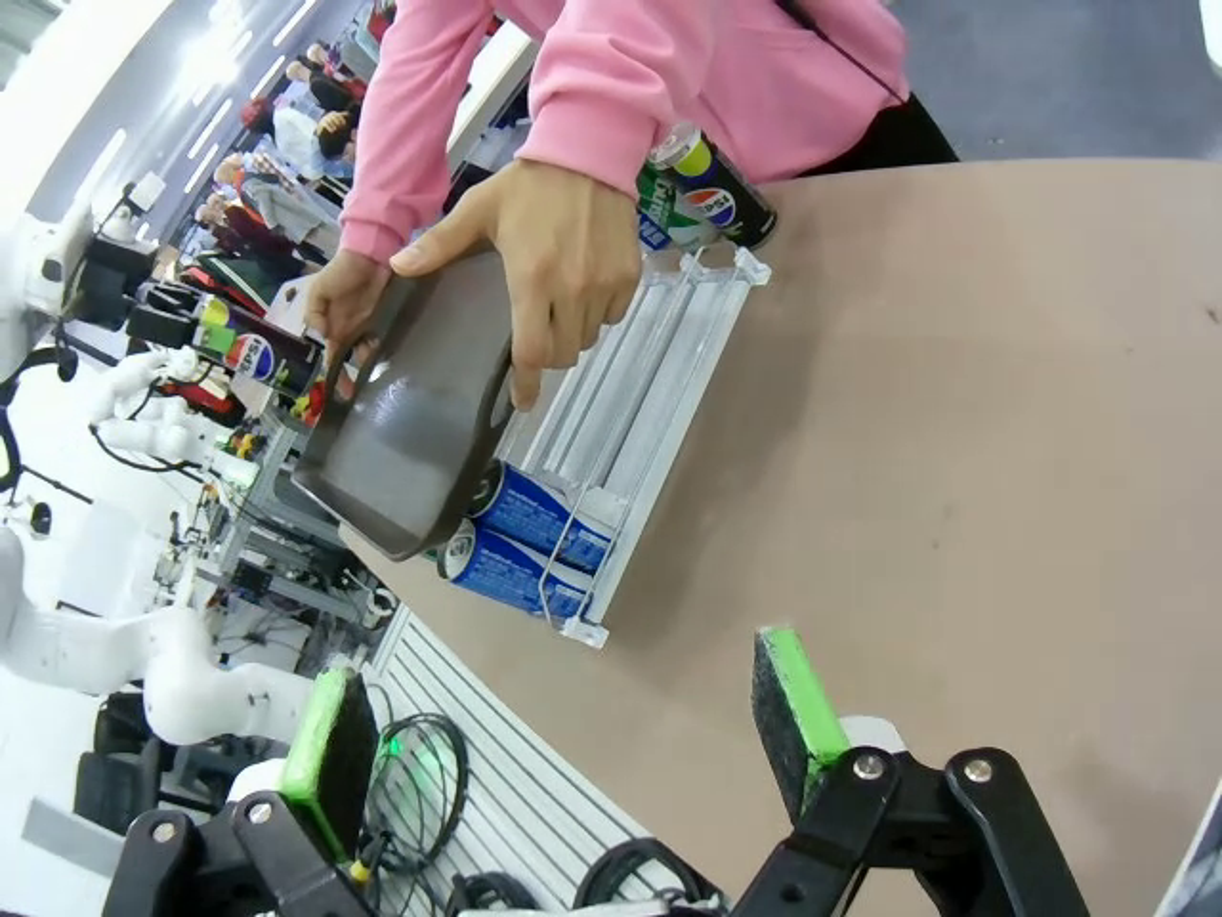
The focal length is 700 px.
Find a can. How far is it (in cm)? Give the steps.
Pixel: (520, 507)
Edge pixels: (529, 545), (556, 491)
Span in pixels = sqrt((556 - 529)^2 + (545 - 491)^2) = 60 px
True span: about 4.9 cm
Distance from the camera = focal length * true span / span in pixels = 700 * 4.9 / 60 = 57.2 cm
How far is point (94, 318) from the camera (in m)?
0.50
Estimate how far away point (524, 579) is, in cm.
54.3
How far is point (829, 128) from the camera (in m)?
0.64
